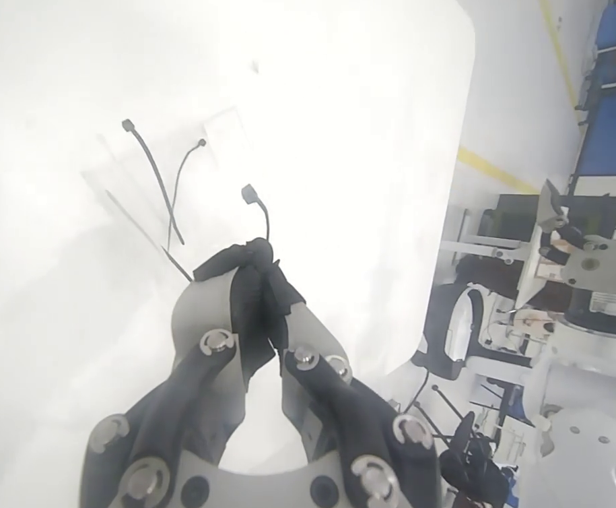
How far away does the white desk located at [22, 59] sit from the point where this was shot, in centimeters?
About 14.5 centimeters.
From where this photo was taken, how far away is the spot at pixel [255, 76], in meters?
About 0.257 meters.
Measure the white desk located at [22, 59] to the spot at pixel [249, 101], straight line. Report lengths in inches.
About 5.9 inches.
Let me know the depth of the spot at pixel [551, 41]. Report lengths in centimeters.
About 349.9 centimeters.
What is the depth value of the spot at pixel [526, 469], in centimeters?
About 32.7 centimeters.
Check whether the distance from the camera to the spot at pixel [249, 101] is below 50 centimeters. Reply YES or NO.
YES.
